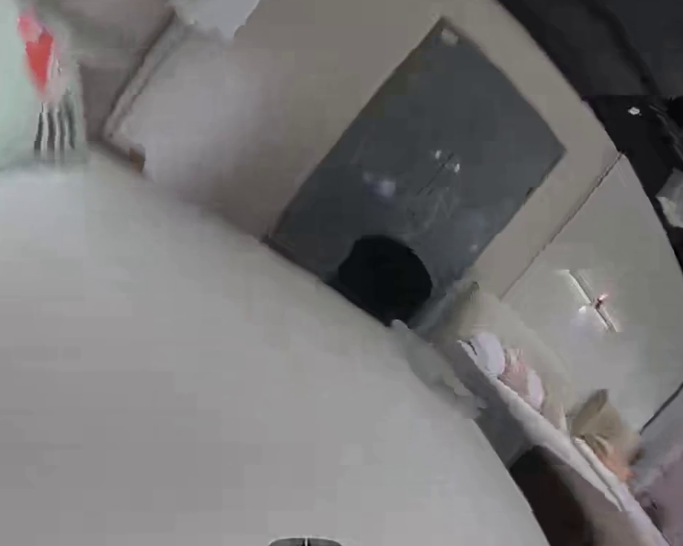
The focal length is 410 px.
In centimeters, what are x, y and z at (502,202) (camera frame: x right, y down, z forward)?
(125.7, -59.6, 312.6)

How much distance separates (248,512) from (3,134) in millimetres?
767

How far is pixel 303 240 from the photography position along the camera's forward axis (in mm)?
2962

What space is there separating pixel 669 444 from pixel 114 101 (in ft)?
25.017

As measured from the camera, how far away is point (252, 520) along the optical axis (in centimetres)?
33.0

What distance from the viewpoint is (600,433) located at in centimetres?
412.1

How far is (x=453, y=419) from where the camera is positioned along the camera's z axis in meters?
1.099

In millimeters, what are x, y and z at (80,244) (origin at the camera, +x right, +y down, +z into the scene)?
(-402, -64, 566)

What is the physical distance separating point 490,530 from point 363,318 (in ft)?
2.710

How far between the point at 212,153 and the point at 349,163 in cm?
91.7

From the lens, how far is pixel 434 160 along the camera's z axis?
2.933 meters

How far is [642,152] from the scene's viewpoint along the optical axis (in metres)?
3.202

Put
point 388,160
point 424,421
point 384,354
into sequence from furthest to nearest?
1. point 388,160
2. point 384,354
3. point 424,421

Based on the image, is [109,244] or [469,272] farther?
[469,272]

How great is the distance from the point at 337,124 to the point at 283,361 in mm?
2354

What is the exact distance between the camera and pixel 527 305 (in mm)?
3473

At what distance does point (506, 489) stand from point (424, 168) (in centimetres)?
241.7

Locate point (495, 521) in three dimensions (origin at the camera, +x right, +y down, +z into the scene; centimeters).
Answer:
(32.7, 48.9, 69.7)

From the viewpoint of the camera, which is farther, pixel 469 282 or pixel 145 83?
pixel 469 282

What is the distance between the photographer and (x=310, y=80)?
8.523ft

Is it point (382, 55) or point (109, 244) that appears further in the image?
point (382, 55)

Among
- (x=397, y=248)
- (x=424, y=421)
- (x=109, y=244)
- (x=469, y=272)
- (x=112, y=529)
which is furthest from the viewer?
(x=469, y=272)

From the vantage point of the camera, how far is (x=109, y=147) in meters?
1.584
